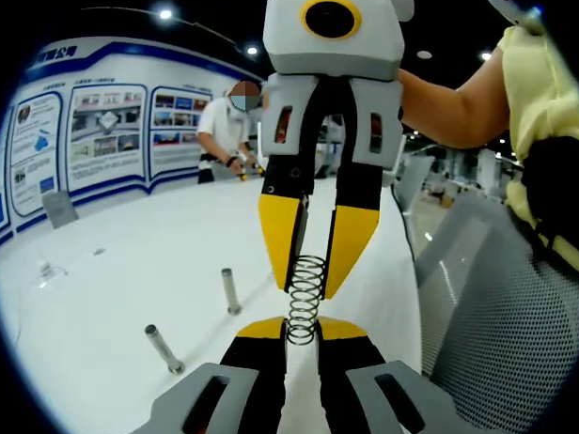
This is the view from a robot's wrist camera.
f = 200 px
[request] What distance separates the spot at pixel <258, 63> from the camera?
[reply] about 280.2 centimetres
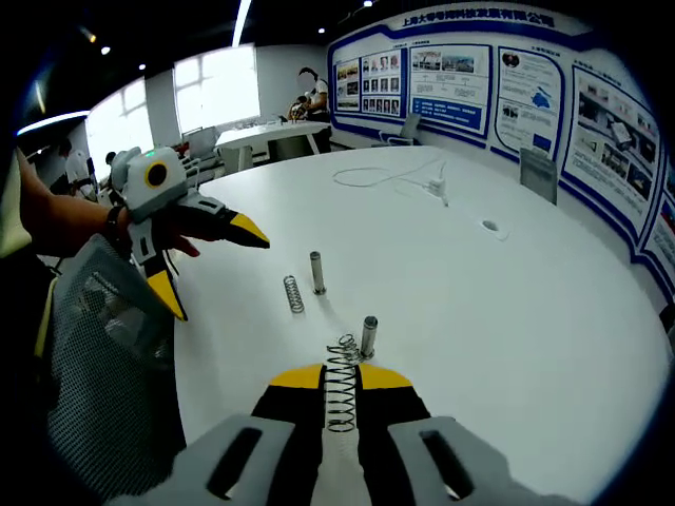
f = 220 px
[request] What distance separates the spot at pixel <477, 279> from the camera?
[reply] about 28.6 centimetres
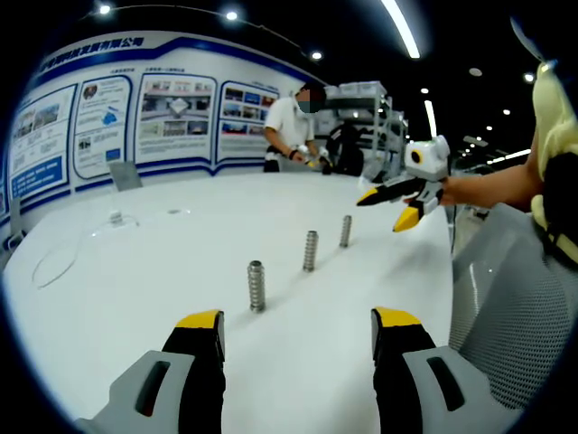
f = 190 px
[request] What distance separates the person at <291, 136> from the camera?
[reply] about 139.4 centimetres
